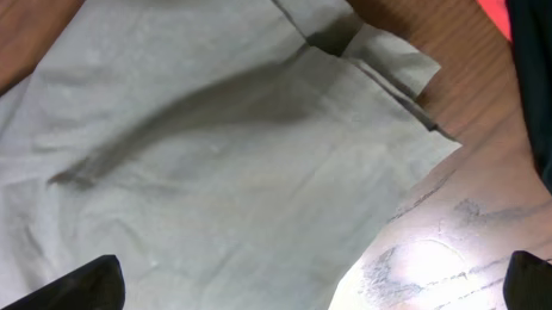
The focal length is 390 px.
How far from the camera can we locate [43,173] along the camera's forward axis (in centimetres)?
23.4

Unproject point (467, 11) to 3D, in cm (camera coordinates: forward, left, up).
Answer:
(20.3, -10.7, 8.0)

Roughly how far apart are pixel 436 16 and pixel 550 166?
110mm

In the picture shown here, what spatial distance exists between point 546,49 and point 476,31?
0.123 ft

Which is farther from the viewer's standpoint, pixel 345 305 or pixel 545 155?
pixel 345 305

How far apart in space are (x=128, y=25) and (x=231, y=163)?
91 millimetres

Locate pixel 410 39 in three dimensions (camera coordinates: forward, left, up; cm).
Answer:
(21.1, -7.7, 6.5)

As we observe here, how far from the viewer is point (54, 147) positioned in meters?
0.230

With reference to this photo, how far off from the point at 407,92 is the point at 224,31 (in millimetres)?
102

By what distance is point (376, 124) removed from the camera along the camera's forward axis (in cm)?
19.3

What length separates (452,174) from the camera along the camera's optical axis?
22.8 cm

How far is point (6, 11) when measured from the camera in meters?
0.238

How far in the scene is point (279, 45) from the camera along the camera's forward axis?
0.208 metres

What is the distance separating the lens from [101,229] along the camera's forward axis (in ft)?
0.769

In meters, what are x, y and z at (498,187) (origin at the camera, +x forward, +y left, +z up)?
(0.227, -0.138, -0.020)

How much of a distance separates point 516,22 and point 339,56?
9.8 cm

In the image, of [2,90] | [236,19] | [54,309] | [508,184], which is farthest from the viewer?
[2,90]

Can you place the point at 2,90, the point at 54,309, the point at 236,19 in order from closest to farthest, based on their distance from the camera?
the point at 54,309, the point at 236,19, the point at 2,90

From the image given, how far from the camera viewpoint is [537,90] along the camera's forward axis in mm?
202

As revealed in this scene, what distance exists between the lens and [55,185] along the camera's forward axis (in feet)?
0.765

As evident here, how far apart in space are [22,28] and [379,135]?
21.8cm

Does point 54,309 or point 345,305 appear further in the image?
point 345,305

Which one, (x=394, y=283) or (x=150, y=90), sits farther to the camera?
(x=394, y=283)
